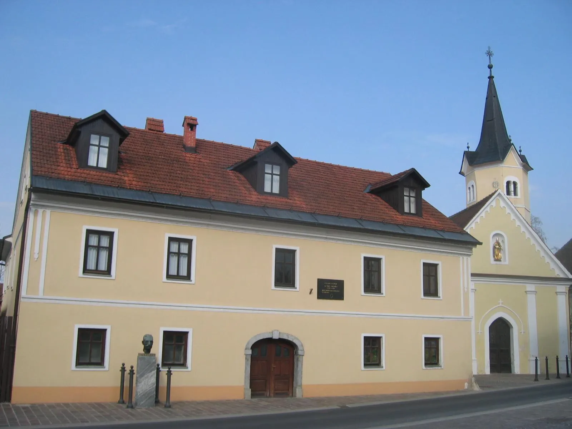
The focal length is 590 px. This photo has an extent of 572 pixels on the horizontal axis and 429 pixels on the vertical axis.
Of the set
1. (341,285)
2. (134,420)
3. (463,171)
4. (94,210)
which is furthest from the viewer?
(463,171)

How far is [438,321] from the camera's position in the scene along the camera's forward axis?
2423 cm

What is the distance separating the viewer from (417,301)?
2380 centimetres

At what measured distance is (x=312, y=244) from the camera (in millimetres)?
21812

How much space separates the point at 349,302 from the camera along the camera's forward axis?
2227 centimetres

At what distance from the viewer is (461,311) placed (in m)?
24.9

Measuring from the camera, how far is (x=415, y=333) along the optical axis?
2356 cm

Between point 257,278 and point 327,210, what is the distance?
4177mm

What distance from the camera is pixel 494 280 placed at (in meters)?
33.9

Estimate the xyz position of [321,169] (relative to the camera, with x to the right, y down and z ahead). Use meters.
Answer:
(1.58, -2.00, 26.22)

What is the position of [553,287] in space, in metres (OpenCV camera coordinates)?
(15.95, 4.35, 35.09)

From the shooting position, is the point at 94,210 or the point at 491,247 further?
the point at 491,247

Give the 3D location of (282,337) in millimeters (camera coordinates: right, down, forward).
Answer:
(-132, 4315, 20656)

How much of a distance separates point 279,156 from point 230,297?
5.93 m

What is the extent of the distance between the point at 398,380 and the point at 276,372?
518 cm

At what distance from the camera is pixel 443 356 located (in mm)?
24047

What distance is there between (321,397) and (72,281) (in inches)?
375

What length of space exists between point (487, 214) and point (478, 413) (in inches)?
812

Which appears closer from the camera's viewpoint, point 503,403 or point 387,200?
point 503,403

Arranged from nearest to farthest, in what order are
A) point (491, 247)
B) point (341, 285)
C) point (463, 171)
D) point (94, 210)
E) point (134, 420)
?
1. point (134, 420)
2. point (94, 210)
3. point (341, 285)
4. point (491, 247)
5. point (463, 171)

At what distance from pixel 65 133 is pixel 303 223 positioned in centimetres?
903

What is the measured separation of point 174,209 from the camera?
63.4ft

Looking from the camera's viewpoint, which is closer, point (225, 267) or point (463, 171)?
point (225, 267)
